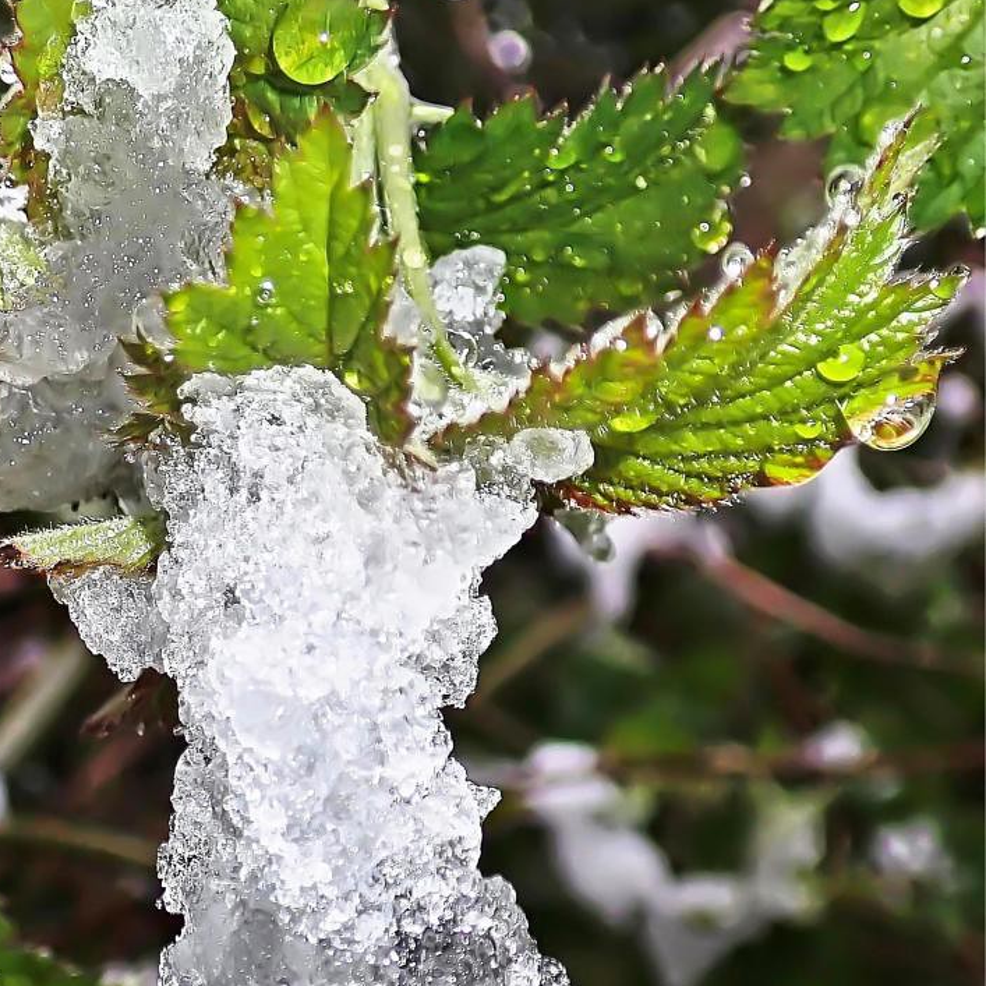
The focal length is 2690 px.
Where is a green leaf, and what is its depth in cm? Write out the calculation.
Location: (755, 367)
Edges: (438, 448), (957, 272)
Span in pixels = √((957 − 438)² + (448 − 272)²) = 548 px
Real span ≈ 3.3 cm
Distance = focal length × real span ÷ span in pixels = 2690 × 3.3 ÷ 548 = 16.2 cm
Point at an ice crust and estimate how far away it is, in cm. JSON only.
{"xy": [328, 886], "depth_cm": 16.0}
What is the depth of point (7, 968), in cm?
23.5
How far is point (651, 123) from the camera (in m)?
0.192
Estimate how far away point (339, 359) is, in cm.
16.3
